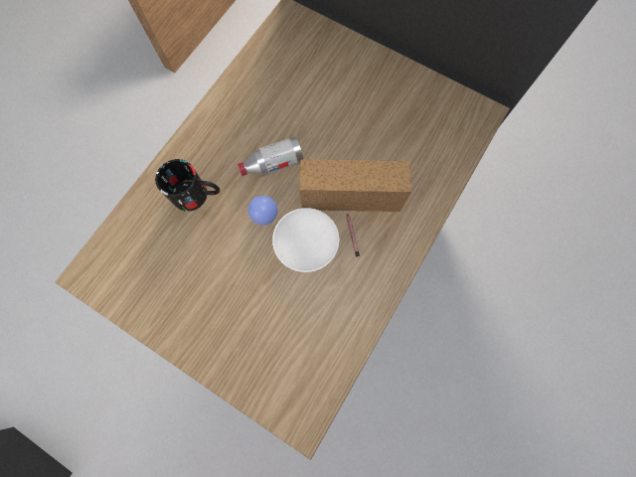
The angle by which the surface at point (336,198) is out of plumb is 0°.
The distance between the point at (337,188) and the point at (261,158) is 203 mm.
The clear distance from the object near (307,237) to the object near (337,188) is 8 mm.
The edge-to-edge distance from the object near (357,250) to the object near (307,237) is 39 mm.
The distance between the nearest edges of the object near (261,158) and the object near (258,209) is 54 mm.
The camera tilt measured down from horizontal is 74°.
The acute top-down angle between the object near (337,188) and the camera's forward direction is 87°.
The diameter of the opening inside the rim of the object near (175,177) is 78 mm.
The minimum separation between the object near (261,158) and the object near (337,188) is 37 mm.
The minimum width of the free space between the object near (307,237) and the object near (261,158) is 109 mm.
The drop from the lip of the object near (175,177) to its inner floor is 95 mm.
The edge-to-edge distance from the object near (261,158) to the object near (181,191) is 61 mm.
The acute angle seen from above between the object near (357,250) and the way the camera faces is 10°.
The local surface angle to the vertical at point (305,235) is 90°.
